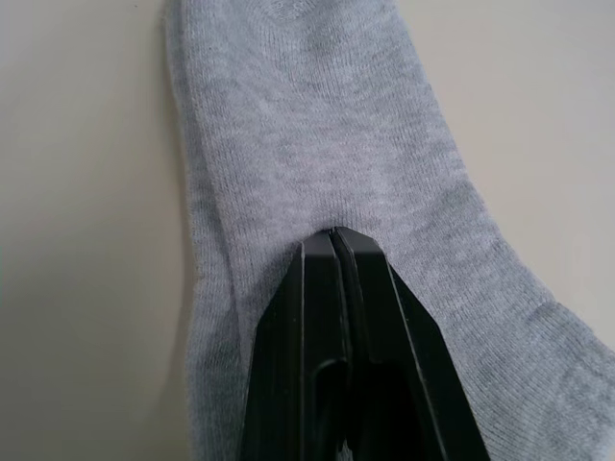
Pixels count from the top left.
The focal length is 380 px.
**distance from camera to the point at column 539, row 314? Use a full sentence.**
From where the picture was taken, the point at column 539, row 314 is about 91 mm away.

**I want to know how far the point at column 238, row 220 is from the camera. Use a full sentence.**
The point at column 238, row 220 is at a depth of 84 mm.

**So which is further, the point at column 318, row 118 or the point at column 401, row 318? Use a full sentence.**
Of the pair the point at column 318, row 118 and the point at column 401, row 318, the one farther out is the point at column 318, row 118.

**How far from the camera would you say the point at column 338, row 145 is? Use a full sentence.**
The picture puts the point at column 338, row 145 at a depth of 104 mm.

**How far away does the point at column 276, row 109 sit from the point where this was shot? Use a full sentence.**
From the viewpoint of this photo, the point at column 276, row 109 is 100 mm away.

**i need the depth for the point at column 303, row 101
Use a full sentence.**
Judging by eye, the point at column 303, row 101 is 105 mm from the camera.

